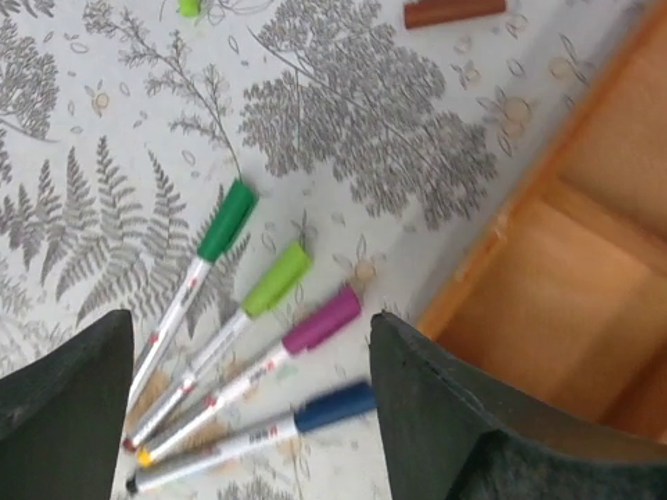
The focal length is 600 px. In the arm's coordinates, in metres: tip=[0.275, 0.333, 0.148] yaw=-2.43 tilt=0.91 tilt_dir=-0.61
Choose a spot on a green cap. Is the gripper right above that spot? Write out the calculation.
Green cap: at (294, 263)
Spot straight below the gripper: (342, 287)
Error right in the image ~ -0.021 m
Error up in the image ~ 0.010 m
Image right, in the arm's axes = (cos(yaw), sin(yaw)) = (cos(-2.43), sin(-2.43)) = (-0.757, -0.653)
Image up, in the arm's axes = (-sin(yaw), cos(yaw)) = (0.653, -0.757)
Move = error right * image right + error up * image up = -0.021 * (-0.757, -0.653) + 0.010 * (0.653, -0.757) = (0.022, 0.006) m
Goal = tip + move = (0.275, 0.333) + (0.022, 0.006) = (0.297, 0.339) m
Distance to move = sqrt(0.022**2 + 0.006**2) = 0.023 m
Lined up (within 0.02 m)? 0.023 >= 0.02, so no
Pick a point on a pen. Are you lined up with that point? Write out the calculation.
Pen: at (340, 309)
Spot straight below the gripper: (342, 287)
Error right in the image ~ -0.001 m
Error up in the image ~ -0.010 m
Image right, in the arm's axes = (cos(yaw), sin(yaw)) = (cos(-2.43), sin(-2.43)) = (-0.757, -0.653)
Image up, in the arm's axes = (-sin(yaw), cos(yaw)) = (0.653, -0.757)
Move = error right * image right + error up * image up = -0.001 * (-0.757, -0.653) + (-0.010) * (0.653, -0.757) = (-0.006, 0.008) m
Goal = tip + move = (0.275, 0.333) + (-0.006, 0.008) = (0.269, 0.341) m
Distance to move = sqrt((-0.006)**2 + 0.008**2) = 0.010 m
Lined up (within 0.02 m)? 0.010 < 0.02, so yes
